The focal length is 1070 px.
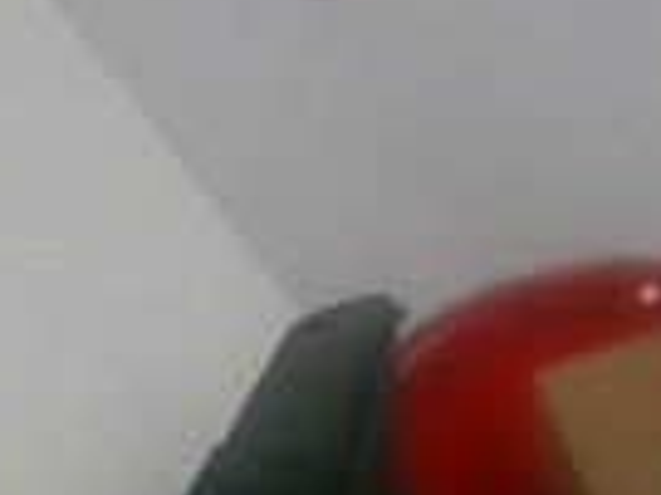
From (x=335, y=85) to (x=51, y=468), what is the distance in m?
0.07

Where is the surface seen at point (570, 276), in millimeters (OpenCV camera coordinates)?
(30, 4, 128)

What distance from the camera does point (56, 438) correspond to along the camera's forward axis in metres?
0.14

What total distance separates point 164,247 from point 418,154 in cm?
3.9

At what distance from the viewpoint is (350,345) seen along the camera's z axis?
0.09m

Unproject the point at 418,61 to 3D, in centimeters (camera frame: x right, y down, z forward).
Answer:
(1.5, -2.9, 17.2)

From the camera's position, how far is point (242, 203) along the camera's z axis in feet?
0.52

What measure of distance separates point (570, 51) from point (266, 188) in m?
0.05

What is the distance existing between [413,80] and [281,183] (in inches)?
1.08

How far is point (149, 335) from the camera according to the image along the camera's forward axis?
14.9 centimetres

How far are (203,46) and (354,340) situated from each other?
9.5cm

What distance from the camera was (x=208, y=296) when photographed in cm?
15.1

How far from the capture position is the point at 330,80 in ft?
0.56

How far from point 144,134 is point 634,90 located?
75 mm

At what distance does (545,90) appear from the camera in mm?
165

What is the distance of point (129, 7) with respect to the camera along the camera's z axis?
0.607 feet

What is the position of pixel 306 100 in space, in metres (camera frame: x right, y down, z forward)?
(-0.003, -0.022, 0.170)

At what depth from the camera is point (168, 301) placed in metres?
0.15
